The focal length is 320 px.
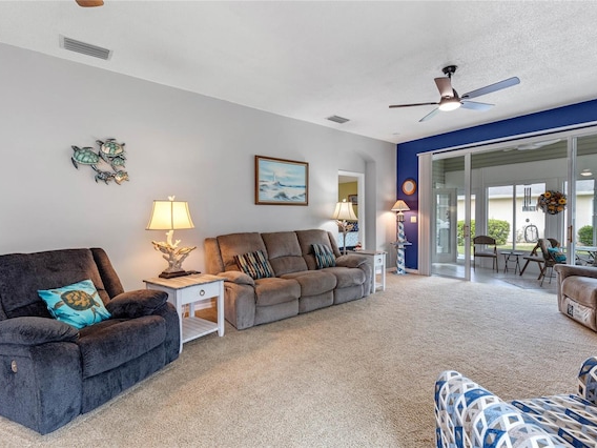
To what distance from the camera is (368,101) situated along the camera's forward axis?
4.31 m

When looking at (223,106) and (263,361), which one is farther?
(223,106)

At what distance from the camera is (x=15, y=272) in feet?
7.76

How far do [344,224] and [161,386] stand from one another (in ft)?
12.8

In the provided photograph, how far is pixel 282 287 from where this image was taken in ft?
11.9

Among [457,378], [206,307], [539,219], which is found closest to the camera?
[457,378]

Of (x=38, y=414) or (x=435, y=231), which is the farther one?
(x=435, y=231)

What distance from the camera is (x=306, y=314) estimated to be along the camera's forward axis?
3.90 metres

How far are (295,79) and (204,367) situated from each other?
3073 mm

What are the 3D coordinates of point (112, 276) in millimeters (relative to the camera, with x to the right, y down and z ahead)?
(-1683, 474, 2916)

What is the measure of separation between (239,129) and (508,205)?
5.71 meters

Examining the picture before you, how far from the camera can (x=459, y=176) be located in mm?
6371

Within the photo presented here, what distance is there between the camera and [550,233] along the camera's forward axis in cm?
563

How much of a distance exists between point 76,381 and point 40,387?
16 centimetres

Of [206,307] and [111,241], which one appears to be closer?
[111,241]

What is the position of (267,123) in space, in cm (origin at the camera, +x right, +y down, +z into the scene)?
(-46, -151, 478)

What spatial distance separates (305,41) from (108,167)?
2403 millimetres

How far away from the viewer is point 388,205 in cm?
682

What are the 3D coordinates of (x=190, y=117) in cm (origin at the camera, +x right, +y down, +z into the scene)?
(-135, -134, 401)

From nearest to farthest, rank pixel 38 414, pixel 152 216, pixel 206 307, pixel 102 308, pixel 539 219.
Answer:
pixel 38 414, pixel 102 308, pixel 152 216, pixel 206 307, pixel 539 219

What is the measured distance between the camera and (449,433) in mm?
1241

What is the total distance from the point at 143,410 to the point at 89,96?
9.97 feet

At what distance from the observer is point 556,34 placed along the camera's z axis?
266 centimetres
